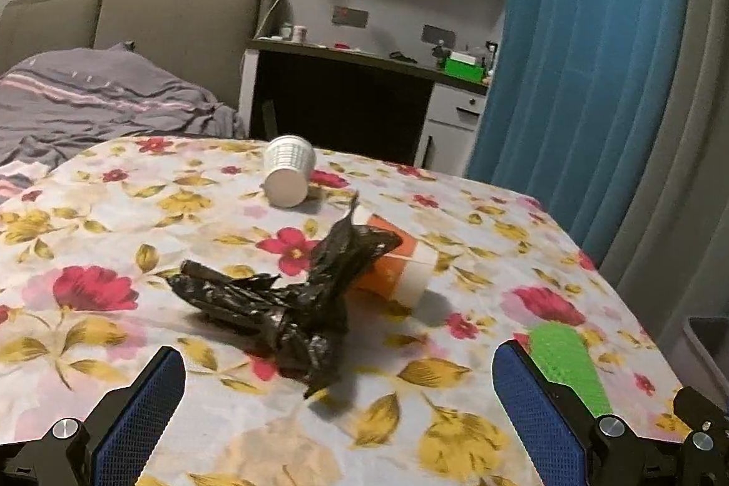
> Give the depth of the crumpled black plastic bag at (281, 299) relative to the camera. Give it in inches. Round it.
Approximately 10 inches.
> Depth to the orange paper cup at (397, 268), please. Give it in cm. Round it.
Approximately 29 centimetres.
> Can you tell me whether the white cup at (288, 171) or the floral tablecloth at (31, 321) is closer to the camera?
The floral tablecloth.
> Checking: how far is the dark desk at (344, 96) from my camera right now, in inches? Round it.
Approximately 60 inches.
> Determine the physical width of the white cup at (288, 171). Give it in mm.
Approximately 58 millimetres.
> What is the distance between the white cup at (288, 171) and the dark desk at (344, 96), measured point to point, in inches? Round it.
Approximately 49 inches.
